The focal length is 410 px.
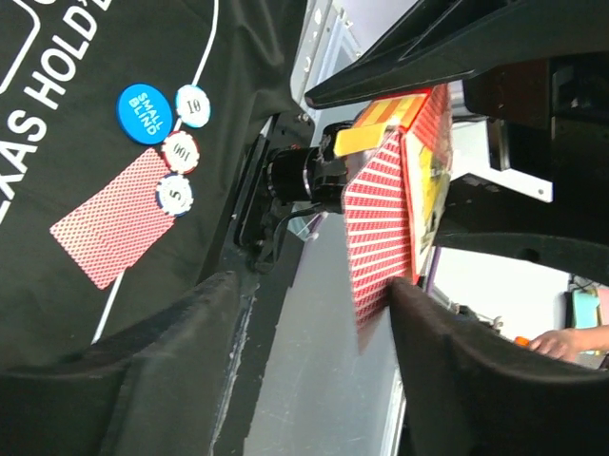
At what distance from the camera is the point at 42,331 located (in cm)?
29.6

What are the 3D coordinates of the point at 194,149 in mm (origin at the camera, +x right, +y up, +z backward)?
(-106, 76, -400)

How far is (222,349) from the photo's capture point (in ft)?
0.41

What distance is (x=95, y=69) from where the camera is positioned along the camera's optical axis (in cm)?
32.5

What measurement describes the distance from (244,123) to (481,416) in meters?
0.42

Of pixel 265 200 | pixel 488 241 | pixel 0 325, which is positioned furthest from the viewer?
pixel 265 200

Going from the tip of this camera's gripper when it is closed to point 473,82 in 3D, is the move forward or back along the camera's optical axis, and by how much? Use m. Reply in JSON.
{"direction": "forward", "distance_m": 0.036}

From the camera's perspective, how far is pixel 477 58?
135 mm

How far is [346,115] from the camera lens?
60.4 cm

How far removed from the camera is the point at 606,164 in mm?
147

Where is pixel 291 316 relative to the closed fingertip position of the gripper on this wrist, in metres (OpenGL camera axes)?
(-0.018, -0.095, -0.377)

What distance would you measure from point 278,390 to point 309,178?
266 millimetres

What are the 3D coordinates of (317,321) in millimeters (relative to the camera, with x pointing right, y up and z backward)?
(18, -130, -571)

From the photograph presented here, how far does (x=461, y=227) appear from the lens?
0.586 ft

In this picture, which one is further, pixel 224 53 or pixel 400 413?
pixel 400 413

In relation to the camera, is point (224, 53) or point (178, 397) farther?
point (224, 53)

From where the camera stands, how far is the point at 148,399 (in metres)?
0.07

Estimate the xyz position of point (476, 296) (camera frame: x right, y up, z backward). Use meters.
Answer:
(0.463, -0.186, -1.090)

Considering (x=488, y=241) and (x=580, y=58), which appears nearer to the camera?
(x=580, y=58)

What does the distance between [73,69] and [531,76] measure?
1.015 feet

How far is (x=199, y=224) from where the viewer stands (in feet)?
1.33

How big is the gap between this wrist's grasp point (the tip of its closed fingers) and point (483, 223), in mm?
84

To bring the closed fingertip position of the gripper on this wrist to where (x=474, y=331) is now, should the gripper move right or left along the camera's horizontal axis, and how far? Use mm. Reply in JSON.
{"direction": "right", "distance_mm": 36}

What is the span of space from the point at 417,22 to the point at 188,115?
0.903ft

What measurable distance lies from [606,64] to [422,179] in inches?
2.93

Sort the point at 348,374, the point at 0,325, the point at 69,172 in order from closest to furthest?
the point at 0,325
the point at 69,172
the point at 348,374

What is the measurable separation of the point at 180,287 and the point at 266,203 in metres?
0.14
